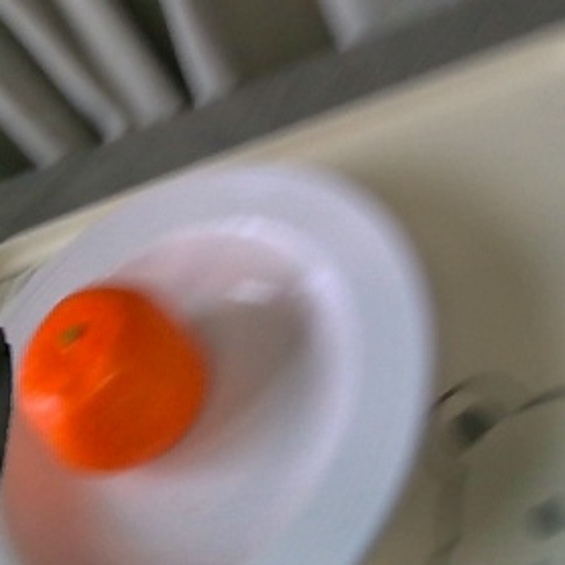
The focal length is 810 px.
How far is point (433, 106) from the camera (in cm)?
37.7
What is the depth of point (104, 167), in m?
0.50
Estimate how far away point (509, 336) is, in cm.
28.3
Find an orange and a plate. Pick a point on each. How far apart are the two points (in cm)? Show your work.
Orange: pixel (112, 370), depth ~ 29.6 cm
Plate: pixel (224, 539), depth ~ 29.2 cm
Difference across the image ~ 7.3 cm
Depth difference = 29.6 - 29.2 = 0.4 cm
Distance = sqrt(difference across the image**2 + depth difference**2) = sqrt(7.3**2 + 0.4**2) = 7.3 cm
